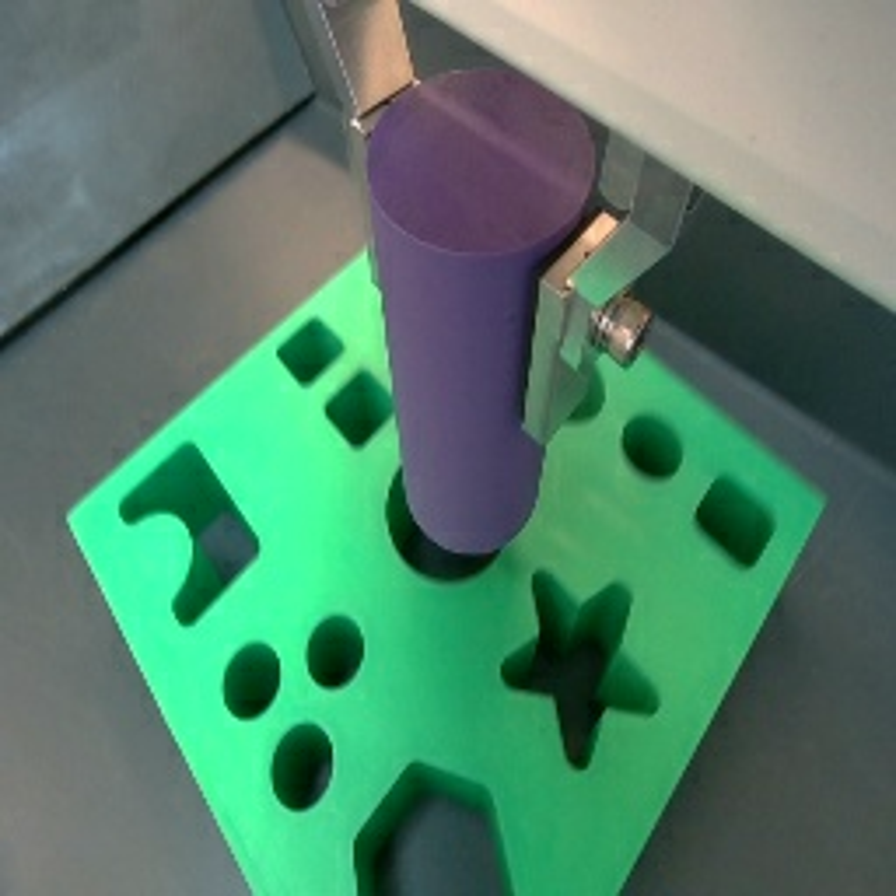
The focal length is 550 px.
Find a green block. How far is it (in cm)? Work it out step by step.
Location: (313, 684)
Edges: (139, 456), (691, 752)
Size in pixels = √((691 − 139)² + (752 − 456)²) = 626 px
True size ≈ 23.9 cm
Distance from the camera = focal length × true size ÷ size in pixels = 550 × 23.9 ÷ 626 = 21.0 cm
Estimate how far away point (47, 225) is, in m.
0.351
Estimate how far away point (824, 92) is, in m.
0.061
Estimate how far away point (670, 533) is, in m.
0.218
